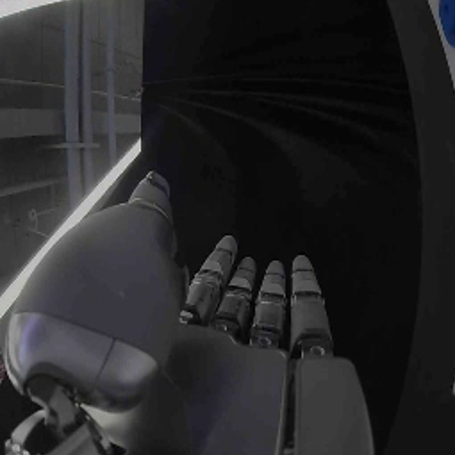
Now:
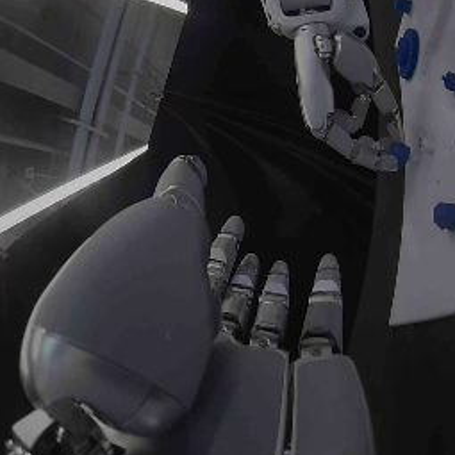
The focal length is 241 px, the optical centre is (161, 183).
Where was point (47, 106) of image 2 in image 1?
[31, 142]
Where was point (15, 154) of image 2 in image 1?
[13, 203]
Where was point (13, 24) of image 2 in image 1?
out of view
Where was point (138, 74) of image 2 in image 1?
[112, 68]
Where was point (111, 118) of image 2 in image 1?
[98, 125]
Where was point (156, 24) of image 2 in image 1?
[117, 11]
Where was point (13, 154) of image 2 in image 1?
[12, 203]
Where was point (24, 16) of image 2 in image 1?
out of view
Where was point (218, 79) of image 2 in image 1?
[196, 50]
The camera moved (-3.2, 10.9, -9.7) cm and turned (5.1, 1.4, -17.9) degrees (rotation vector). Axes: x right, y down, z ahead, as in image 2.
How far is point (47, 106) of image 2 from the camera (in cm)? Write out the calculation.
In image 1: (31, 142)
Lens distortion: too large to triangulate
Depth ≈ 221.5 cm
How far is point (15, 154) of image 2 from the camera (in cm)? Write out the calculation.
In image 1: (13, 203)
Lens distortion: too large to triangulate
Depth ≈ 212.7 cm
